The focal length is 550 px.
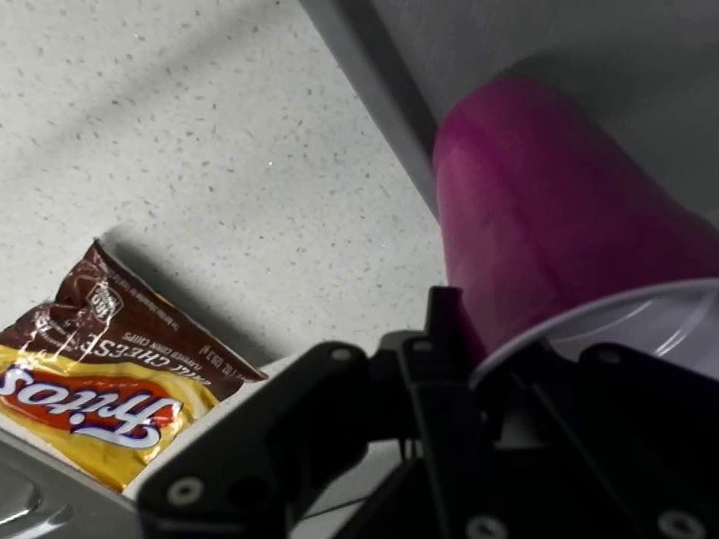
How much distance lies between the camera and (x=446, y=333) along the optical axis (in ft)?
0.44

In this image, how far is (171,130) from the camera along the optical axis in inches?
9.62

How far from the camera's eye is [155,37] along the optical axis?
21.8cm

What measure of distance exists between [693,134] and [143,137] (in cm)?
24.7

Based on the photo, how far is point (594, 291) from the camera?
0.367ft

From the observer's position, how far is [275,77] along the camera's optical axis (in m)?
0.23

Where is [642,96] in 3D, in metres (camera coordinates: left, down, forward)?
(-0.121, -0.074, 0.238)

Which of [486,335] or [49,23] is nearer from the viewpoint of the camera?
[486,335]

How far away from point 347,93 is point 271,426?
0.17 m

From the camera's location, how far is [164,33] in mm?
217

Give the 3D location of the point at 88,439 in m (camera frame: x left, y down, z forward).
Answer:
(0.162, 0.102, 0.325)

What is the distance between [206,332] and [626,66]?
0.24m

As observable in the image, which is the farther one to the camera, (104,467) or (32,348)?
(104,467)

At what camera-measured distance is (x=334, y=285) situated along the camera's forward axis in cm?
30.6

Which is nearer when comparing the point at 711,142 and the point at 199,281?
the point at 711,142

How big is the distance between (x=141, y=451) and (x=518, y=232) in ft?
0.97

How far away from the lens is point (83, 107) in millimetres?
237

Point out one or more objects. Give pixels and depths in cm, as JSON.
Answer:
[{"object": "purple cup", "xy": [562, 202], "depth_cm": 13.6}]
